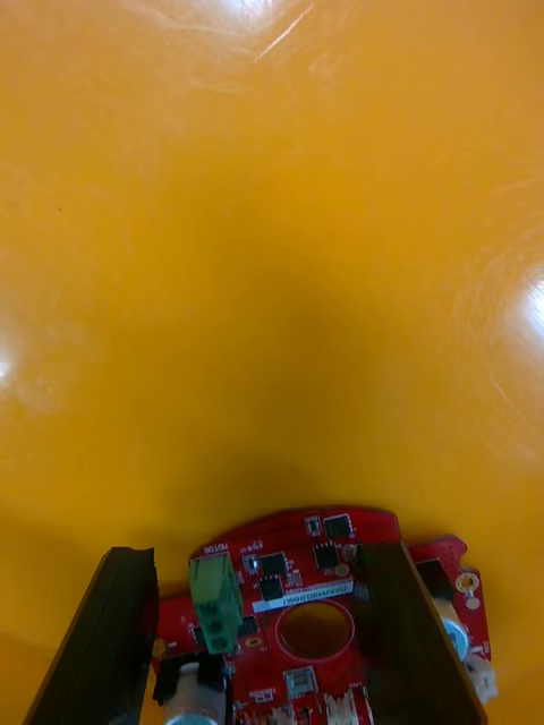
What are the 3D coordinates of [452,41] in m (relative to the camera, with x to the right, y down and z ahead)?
(0.033, -0.053, 0.075)

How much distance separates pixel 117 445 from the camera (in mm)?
100

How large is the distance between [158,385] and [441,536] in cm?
8.4

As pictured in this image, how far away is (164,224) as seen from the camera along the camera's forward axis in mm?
83

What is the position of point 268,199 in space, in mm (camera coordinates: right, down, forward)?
(1, -28, 83)

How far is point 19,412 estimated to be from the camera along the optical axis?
0.314ft

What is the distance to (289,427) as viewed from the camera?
102 mm

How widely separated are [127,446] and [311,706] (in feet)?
0.287

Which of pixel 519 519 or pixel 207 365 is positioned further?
pixel 519 519

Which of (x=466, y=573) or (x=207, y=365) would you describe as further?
(x=466, y=573)

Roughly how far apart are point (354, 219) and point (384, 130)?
0.63 inches

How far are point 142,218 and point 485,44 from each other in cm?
6.7

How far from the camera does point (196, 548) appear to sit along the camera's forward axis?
0.370 feet

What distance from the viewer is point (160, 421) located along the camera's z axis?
0.099 meters

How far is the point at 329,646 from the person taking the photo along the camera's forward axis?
0.390 ft

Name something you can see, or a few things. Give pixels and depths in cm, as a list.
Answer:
- green block (215, 590): 10.2 cm
- round red circuit board (298, 566): 11.3 cm

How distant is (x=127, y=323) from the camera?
0.295 ft
